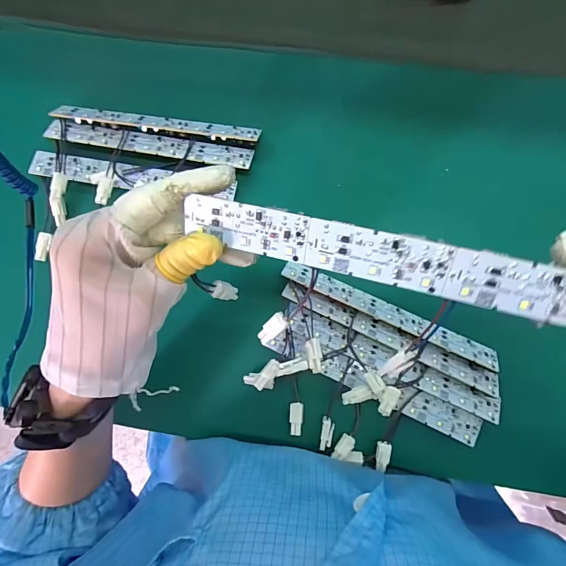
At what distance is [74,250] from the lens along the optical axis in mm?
176

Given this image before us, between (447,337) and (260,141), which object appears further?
(260,141)

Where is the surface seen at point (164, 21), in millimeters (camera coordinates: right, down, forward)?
(-140, -311, 446)

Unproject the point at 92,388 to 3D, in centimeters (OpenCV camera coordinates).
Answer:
(-10.1, 5.6, 20.0)

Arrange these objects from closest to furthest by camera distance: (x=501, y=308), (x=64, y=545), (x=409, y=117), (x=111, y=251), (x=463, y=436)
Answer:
(x=501, y=308)
(x=111, y=251)
(x=64, y=545)
(x=463, y=436)
(x=409, y=117)

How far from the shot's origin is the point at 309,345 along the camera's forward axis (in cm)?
29.4

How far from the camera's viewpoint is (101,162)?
0.362 metres

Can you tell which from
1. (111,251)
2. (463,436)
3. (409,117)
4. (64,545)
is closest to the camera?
(111,251)

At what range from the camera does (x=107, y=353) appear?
196 millimetres

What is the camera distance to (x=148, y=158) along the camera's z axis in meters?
0.355

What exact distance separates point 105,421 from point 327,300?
19.8 centimetres

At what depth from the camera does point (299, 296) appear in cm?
32.3

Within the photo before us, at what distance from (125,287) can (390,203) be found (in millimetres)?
256

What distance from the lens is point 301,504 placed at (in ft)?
0.713

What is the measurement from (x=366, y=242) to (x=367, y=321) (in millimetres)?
164

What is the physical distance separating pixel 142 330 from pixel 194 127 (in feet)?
0.745

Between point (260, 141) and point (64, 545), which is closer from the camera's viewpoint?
point (64, 545)

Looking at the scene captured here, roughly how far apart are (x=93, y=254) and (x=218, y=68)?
255mm

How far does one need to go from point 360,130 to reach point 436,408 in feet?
0.846

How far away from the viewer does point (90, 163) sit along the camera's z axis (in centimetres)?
36.4

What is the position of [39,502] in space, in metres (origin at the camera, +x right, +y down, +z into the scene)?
(-0.175, 0.157, 0.269)

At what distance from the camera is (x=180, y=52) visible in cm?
35.4

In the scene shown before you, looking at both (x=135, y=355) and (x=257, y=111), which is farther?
(x=257, y=111)
